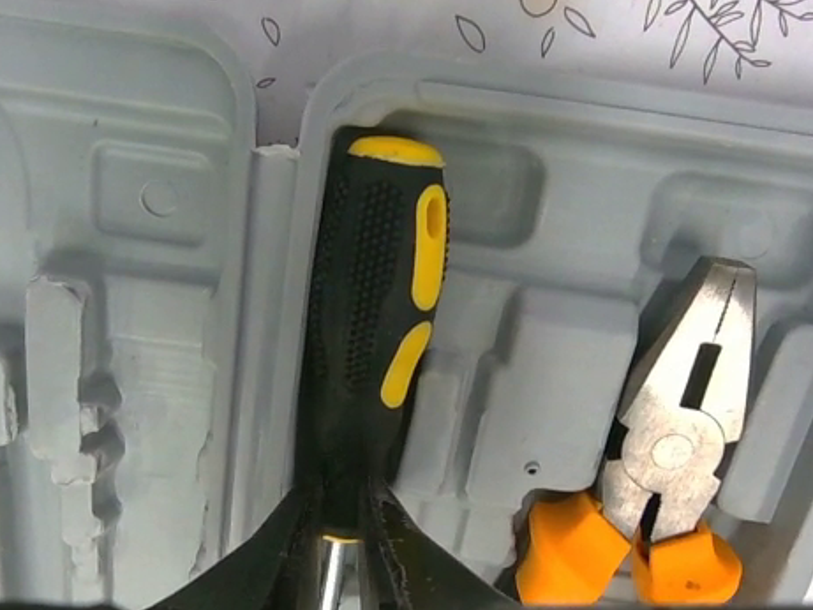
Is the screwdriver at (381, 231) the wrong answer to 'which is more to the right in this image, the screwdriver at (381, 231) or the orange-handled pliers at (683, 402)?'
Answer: yes
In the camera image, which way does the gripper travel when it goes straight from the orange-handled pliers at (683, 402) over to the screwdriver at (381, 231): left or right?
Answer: left
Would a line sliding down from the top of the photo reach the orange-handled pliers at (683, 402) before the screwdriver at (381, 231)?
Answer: no
